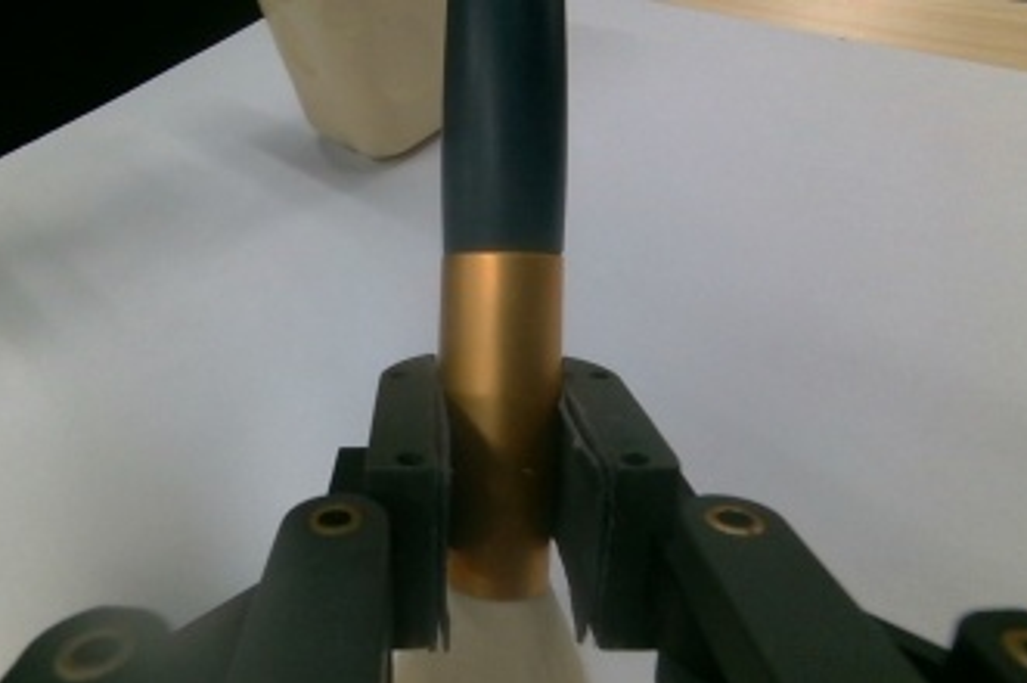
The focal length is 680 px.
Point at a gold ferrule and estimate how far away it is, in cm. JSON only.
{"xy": [501, 324], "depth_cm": 7.6}
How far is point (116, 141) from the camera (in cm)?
44.4
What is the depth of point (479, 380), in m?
0.078
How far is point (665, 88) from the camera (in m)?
0.333
